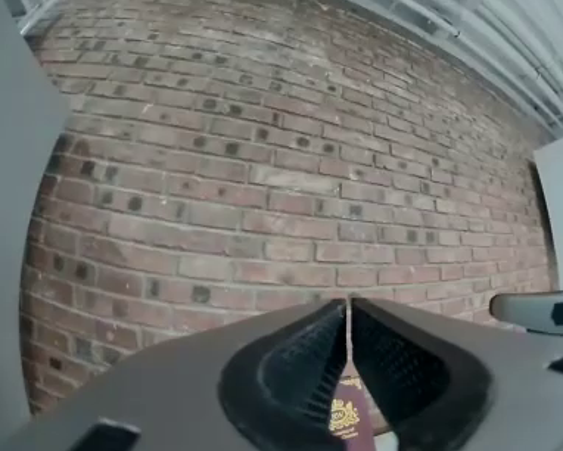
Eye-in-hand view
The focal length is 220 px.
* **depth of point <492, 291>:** 61.4 cm
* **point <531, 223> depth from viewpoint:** 72.5 cm
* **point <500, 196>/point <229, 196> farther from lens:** point <500, 196>
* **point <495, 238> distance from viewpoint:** 65.9 cm
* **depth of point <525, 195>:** 75.0 cm
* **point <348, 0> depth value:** 77.0 cm
